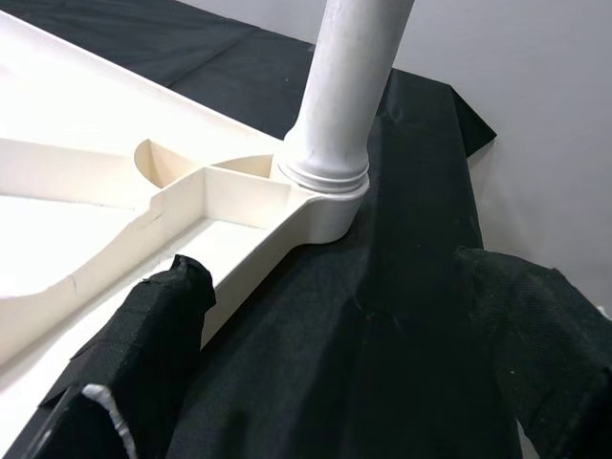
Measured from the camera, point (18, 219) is 0.20 m away.
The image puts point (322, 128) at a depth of 0.21 m.
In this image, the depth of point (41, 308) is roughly 0.15 m.
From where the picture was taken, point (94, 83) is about 0.29 m away.
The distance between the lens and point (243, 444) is 0.14 m.
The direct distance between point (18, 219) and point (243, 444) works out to 0.16 m.
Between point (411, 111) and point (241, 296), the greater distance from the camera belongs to point (411, 111).
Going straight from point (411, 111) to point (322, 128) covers 0.25 m.
